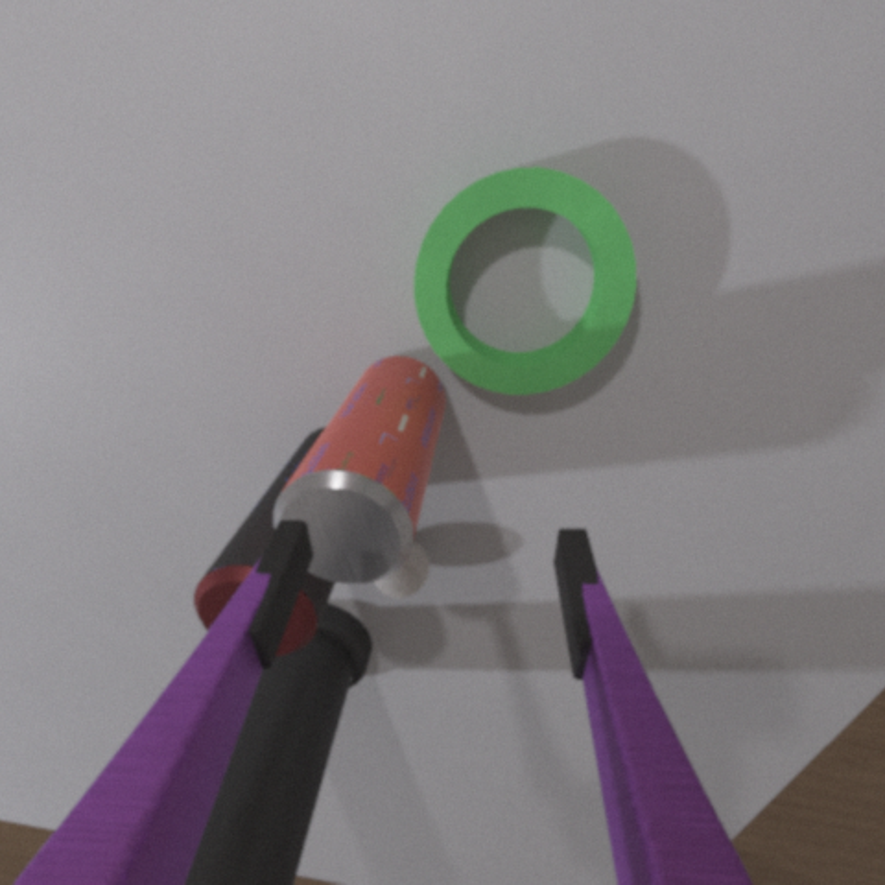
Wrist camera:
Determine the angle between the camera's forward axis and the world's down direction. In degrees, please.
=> 29°.
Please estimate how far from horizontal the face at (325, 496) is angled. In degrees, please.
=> 1°.
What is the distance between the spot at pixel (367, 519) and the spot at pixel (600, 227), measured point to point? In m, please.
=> 0.17 m.
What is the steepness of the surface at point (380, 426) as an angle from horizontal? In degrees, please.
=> 90°.
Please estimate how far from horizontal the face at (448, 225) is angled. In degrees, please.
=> 0°.
